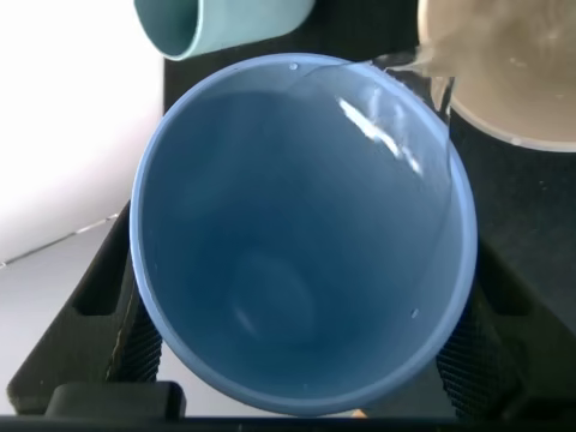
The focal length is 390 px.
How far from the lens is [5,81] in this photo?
1.067 ft

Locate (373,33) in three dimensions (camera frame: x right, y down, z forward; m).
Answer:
(0.052, -0.112, 0.241)

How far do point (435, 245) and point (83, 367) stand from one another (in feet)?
0.25

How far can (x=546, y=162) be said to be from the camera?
20.6 cm

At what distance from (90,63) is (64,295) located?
271 mm

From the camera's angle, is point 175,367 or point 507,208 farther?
point 175,367

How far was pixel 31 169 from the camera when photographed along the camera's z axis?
0.40 metres

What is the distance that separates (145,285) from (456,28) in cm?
13.1

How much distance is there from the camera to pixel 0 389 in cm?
36.9

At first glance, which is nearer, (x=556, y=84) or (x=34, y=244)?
(x=556, y=84)

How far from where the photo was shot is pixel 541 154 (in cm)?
20.6

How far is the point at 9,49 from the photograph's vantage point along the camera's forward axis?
311mm

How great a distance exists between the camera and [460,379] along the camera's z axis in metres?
0.09

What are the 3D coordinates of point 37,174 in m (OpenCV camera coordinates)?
(-0.280, -0.046, 0.407)

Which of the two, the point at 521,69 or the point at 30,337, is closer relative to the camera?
the point at 521,69

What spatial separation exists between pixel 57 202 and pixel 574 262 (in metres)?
0.49

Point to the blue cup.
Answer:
[301, 227]

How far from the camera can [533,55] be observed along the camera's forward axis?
0.17m
